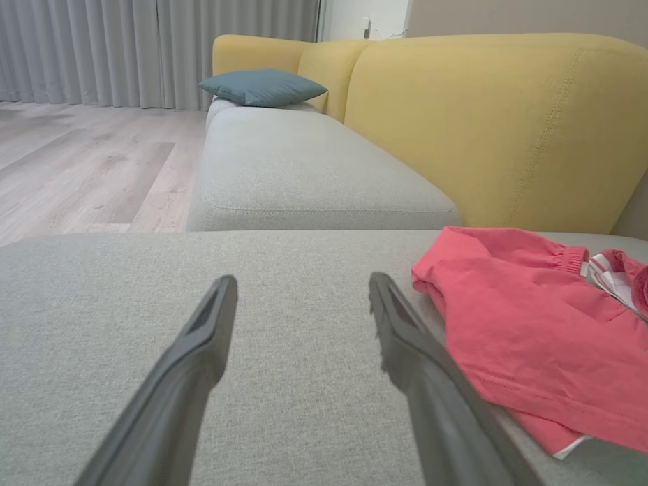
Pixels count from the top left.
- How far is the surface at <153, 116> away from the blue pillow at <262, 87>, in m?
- 1.834 meters
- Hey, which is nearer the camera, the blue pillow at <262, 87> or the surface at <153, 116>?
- the blue pillow at <262, 87>
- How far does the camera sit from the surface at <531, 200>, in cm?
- 67.7 centimeters
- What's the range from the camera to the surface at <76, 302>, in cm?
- 28.0 centimeters
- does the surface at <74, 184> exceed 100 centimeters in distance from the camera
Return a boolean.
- true
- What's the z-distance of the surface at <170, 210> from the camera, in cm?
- 129.7 centimeters
